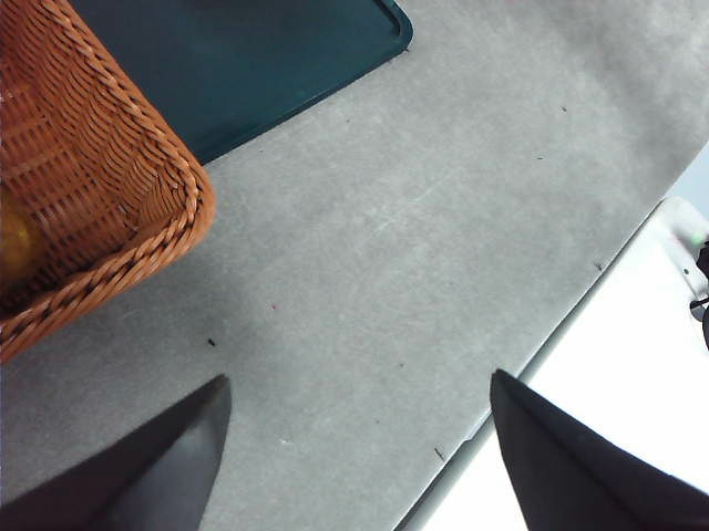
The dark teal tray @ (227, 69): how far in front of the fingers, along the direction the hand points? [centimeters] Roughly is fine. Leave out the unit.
28
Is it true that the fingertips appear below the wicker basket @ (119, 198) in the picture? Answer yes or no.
Yes.
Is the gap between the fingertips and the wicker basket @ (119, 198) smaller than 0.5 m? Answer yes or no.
Yes.
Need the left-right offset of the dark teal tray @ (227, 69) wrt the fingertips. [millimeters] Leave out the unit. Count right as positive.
-97
